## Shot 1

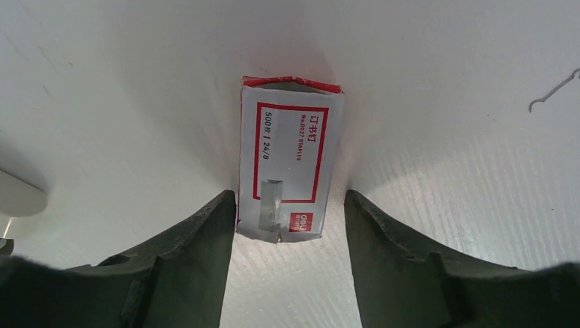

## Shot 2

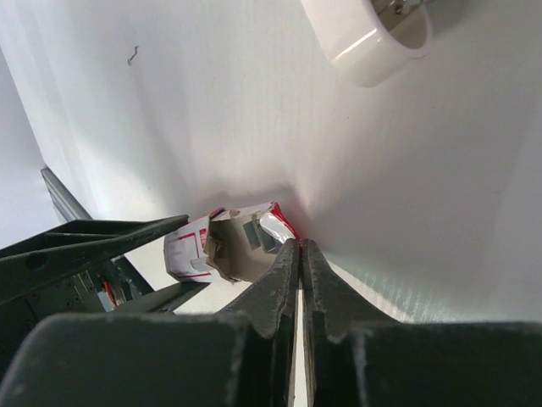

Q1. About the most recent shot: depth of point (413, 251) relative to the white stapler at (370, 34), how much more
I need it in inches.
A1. Taking the white stapler at (370, 34) as the reference, point (413, 251) is farther away by 1.5 inches.

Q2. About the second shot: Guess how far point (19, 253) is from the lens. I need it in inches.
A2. Relative to the camera, point (19, 253) sits at a depth of 8.0 inches.

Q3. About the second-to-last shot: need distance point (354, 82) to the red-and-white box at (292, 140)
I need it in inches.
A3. The 3D distance between point (354, 82) and the red-and-white box at (292, 140) comes to 1.4 inches.

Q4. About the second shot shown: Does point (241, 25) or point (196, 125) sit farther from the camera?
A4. Comparing point (196, 125) and point (241, 25), the more distant object is point (196, 125).

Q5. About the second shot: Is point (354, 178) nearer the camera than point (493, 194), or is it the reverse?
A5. Weighing point (354, 178) against point (493, 194) for camera distance, the nearer is point (493, 194).

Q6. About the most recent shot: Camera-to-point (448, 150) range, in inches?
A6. Along the camera's viewing axis, point (448, 150) is 3.6 inches out.

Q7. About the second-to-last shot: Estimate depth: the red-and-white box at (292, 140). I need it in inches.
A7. From the lens, the red-and-white box at (292, 140) is about 4.9 inches away.

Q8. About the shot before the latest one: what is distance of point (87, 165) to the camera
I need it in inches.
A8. The z-distance from the camera to point (87, 165) is 6.1 inches.

